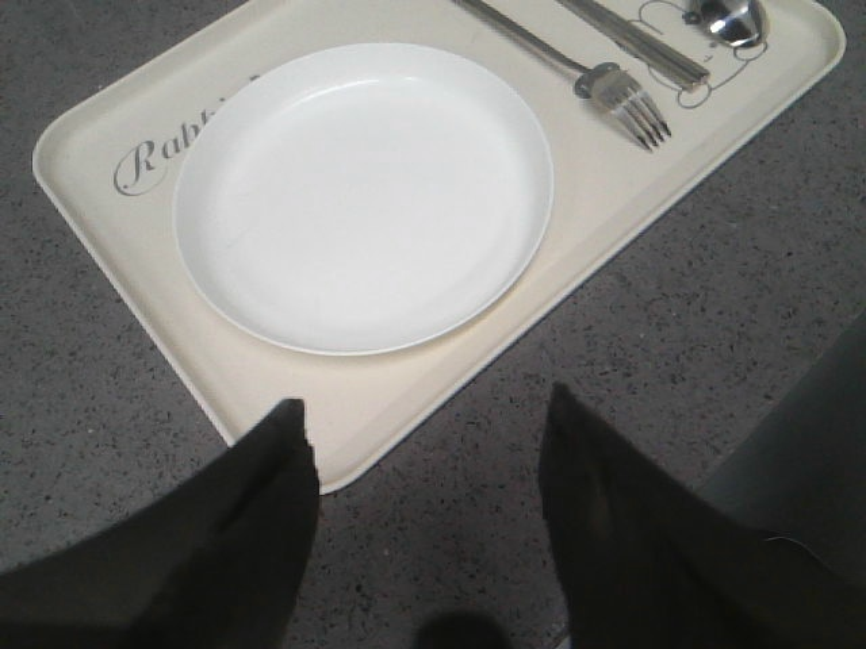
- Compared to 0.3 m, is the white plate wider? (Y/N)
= N
